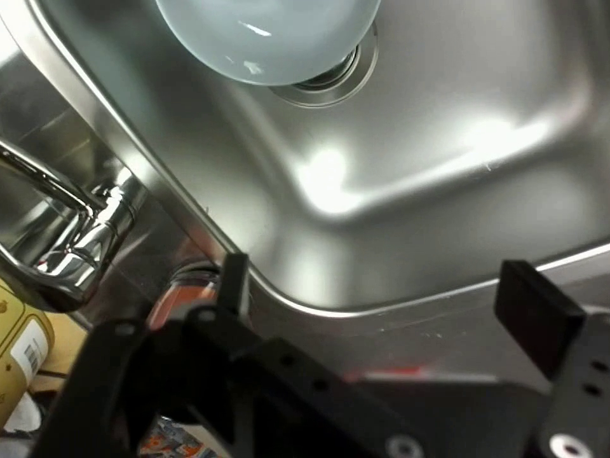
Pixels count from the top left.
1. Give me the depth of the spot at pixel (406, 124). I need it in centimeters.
48.0 cm
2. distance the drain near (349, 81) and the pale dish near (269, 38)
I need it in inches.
3.6 in
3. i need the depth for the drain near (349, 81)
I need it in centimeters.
45.7 cm
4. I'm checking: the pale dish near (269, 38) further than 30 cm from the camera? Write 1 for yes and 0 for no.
1
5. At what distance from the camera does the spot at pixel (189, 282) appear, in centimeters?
41.4 cm
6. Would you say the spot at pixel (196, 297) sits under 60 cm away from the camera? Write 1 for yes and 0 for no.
1
